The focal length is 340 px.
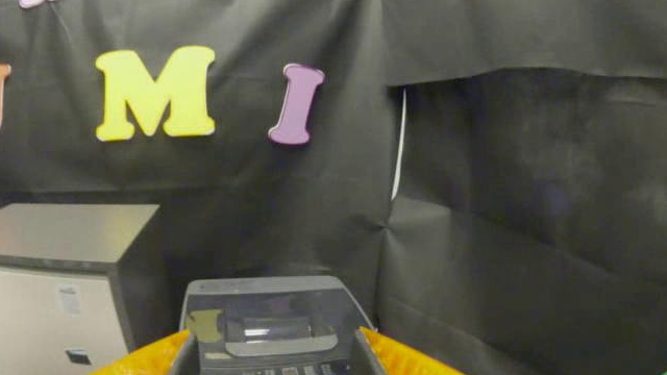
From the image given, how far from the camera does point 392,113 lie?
3.500 ft

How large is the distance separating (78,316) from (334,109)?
3.202ft

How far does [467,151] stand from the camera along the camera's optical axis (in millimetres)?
864

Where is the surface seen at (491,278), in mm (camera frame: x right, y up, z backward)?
(431, -267, -795)

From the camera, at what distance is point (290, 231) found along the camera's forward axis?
3.703 ft

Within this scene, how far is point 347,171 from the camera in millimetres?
1117

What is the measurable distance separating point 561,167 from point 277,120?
2.673 ft

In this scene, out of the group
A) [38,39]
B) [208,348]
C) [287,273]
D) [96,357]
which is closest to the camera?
[96,357]

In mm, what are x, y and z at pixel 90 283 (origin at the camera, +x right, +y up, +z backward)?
(-299, -137, -321)

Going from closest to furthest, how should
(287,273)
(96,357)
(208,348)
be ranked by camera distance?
(96,357), (208,348), (287,273)

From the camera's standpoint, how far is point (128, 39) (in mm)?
754

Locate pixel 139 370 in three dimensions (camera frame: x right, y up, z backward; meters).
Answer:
(-0.068, -0.077, -0.089)

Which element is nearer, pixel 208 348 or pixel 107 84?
pixel 208 348

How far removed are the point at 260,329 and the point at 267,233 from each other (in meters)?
0.49

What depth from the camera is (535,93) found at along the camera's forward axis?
64.7 cm

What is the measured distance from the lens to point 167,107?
85.3 centimetres

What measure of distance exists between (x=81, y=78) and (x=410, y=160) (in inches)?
41.43

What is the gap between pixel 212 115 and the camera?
925 mm

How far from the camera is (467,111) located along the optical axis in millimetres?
844

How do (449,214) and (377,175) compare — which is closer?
(449,214)

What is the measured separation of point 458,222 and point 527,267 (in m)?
0.26

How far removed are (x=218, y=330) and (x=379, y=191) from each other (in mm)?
701

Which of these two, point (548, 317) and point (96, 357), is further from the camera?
point (548, 317)
